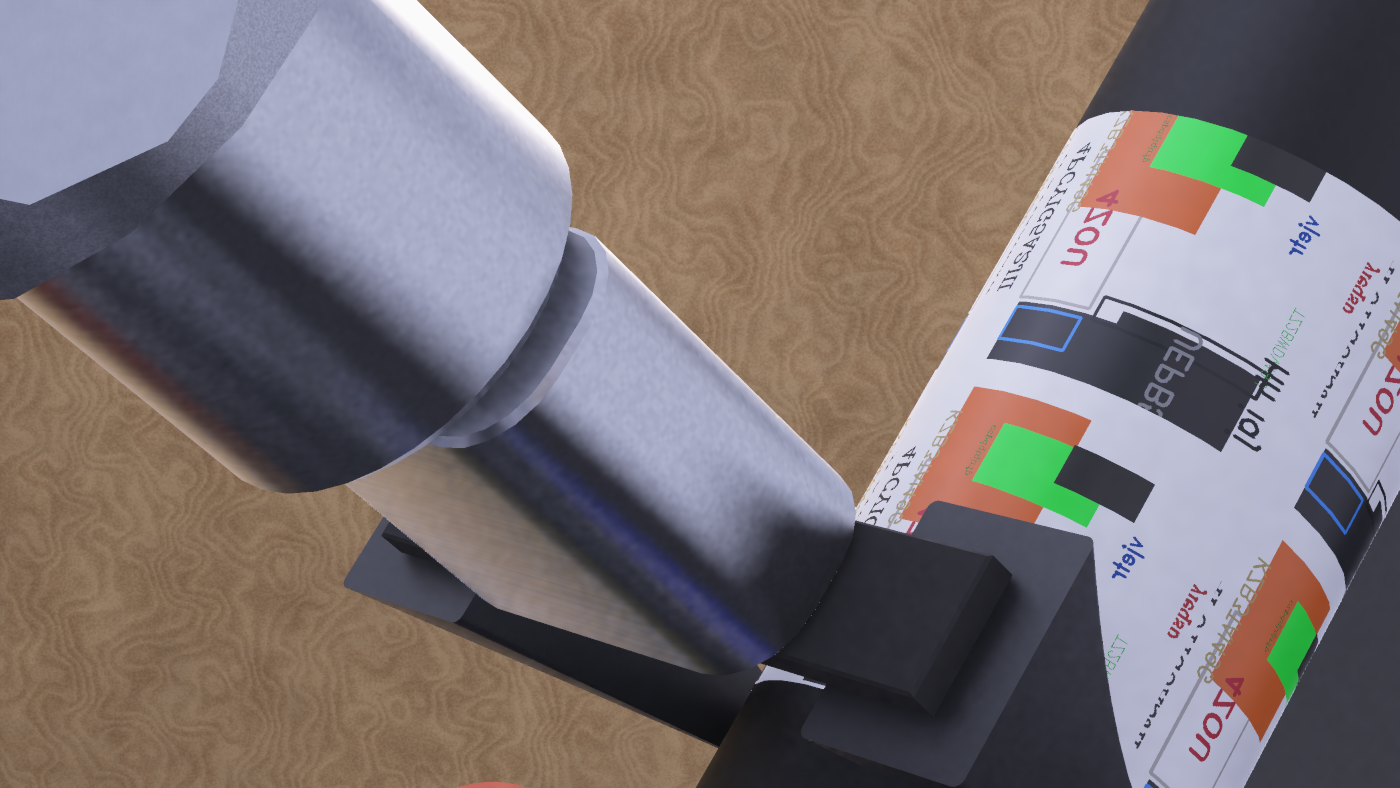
Q1. For the spot at pixel (1038, 165) and the spot at pixel (985, 696), whose distance to the camera is larger?
A) the spot at pixel (985, 696)
B) the spot at pixel (1038, 165)
A1. B)

Q2. For the spot at pixel (404, 297) and the spot at pixel (82, 749), whose distance to the camera is larger?
A) the spot at pixel (82, 749)
B) the spot at pixel (404, 297)
A2. A)

Q3. For the spot at pixel (718, 177) and the spot at pixel (161, 352), whose distance to the camera is larger?
A) the spot at pixel (161, 352)
B) the spot at pixel (718, 177)
A3. B)

Q4. Say how far the spot at pixel (161, 352) is from the spot at pixel (985, 696).
A) 11.6 centimetres
B) 23.5 centimetres
A4. A)

Q5. does the camera sit more than 74 centimetres from the spot at pixel (709, 560)
A) Yes
B) No
A5. B)

Q6. what's the real distance the spot at pixel (1038, 165) to the spot at pixel (82, 749)
A) 71.4 centimetres
B) 41.8 centimetres
C) 122.0 centimetres
D) 24.4 centimetres
A6. B)

